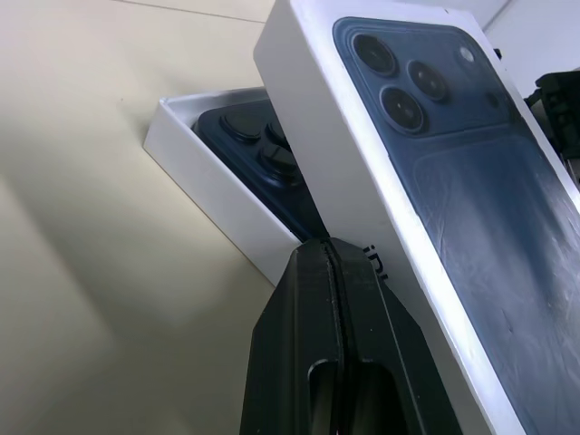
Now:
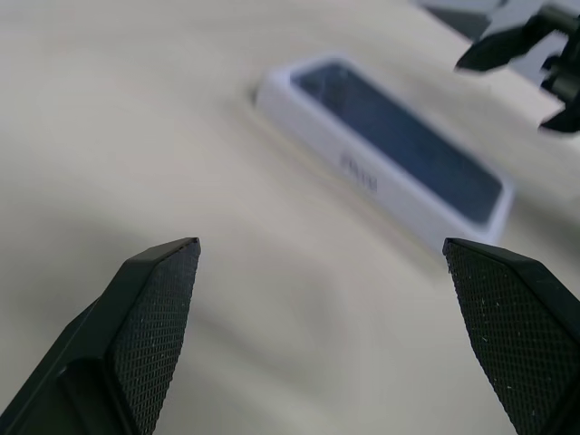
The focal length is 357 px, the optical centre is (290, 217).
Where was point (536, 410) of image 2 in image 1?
on the gripper
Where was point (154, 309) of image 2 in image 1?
on the gripper
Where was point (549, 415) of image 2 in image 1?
on the gripper
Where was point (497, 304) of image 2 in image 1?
on the gripper
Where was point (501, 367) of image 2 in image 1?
on the gripper
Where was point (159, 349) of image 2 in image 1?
on the gripper
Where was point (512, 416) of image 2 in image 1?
on the gripper
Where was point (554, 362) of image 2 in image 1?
on the gripper
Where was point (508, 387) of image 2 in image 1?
on the gripper
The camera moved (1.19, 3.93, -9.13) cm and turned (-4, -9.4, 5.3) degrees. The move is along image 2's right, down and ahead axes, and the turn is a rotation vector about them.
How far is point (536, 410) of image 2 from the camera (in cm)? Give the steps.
In image 1: it moves with the camera, so can't triangulate
Depth by eye ≈ 6.4 cm
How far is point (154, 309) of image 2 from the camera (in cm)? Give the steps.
In image 1: it moves with the camera, so can't triangulate
Depth by eye ≈ 7.0 cm
